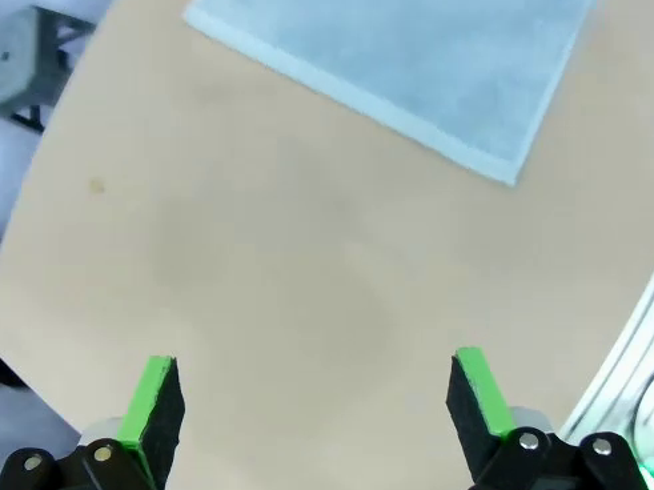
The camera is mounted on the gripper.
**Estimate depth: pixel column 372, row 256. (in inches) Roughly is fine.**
Somewhere near 16 inches.

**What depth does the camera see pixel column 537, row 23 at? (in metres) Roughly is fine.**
I'd estimate 0.37 metres.

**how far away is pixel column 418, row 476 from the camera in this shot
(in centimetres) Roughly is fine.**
That's 40 centimetres.

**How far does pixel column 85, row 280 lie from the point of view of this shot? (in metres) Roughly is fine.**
About 0.45 metres from the camera.

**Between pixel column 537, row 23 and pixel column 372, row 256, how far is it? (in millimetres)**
Just about 253 millimetres.

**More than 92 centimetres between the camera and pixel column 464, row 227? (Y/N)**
N

